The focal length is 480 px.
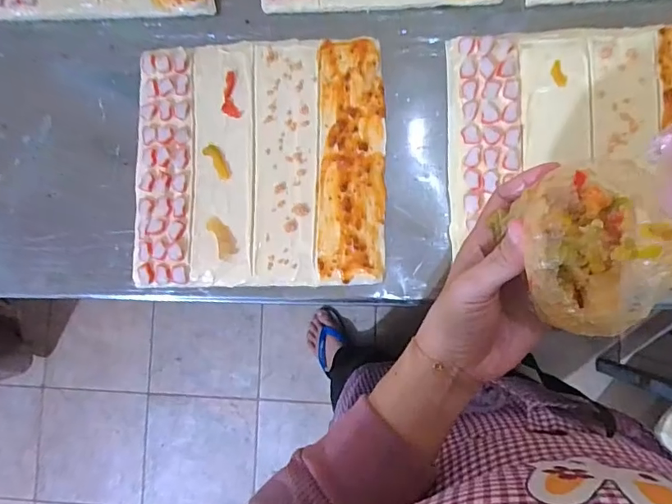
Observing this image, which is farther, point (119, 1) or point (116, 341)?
point (116, 341)

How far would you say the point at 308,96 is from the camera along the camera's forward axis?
19.40 inches

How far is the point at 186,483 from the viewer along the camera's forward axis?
4.383 ft

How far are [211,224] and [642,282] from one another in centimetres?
37.6

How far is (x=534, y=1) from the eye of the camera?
0.493m

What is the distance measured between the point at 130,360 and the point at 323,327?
55.0 cm

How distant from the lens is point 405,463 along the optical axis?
312 millimetres

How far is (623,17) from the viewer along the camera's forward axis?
493 mm

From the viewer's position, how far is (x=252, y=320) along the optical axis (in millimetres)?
1277

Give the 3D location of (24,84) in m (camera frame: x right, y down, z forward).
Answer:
(-0.340, -0.183, 0.535)

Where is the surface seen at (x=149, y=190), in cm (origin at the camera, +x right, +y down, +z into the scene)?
(-19.1, -6.3, 50.2)

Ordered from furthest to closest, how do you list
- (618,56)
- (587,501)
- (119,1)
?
(119,1)
(618,56)
(587,501)

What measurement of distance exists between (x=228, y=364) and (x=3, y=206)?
2.807 feet

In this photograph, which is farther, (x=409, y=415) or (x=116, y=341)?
(x=116, y=341)

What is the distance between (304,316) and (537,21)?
0.936 m

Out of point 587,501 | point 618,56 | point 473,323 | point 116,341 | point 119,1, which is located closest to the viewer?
point 587,501

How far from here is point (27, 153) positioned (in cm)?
53.2

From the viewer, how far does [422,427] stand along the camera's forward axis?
30.1cm

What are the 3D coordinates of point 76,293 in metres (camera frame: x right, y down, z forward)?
(-0.277, 0.044, 0.523)

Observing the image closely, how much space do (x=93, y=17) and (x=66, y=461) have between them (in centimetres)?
136.0

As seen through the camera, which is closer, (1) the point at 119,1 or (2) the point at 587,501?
(2) the point at 587,501

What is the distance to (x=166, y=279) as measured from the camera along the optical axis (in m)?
0.487

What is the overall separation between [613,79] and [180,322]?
1.164 meters
